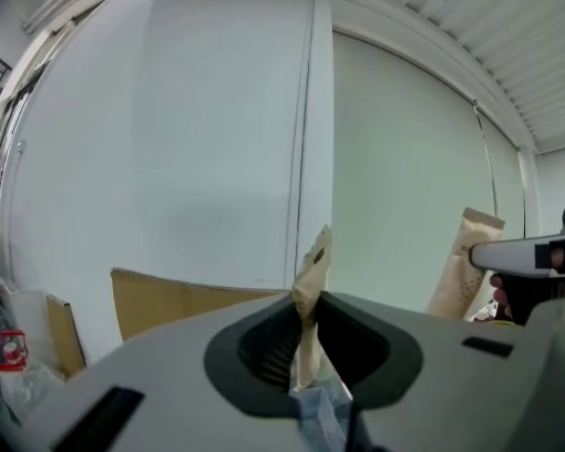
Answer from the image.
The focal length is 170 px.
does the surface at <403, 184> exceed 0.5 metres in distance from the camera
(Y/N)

Y

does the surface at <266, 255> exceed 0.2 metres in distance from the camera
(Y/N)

Y

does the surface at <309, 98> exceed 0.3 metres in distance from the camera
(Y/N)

Y

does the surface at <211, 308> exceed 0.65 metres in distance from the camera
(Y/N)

N

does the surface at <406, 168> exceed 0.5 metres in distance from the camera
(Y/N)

Y

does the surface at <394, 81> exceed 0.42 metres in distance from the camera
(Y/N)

Y

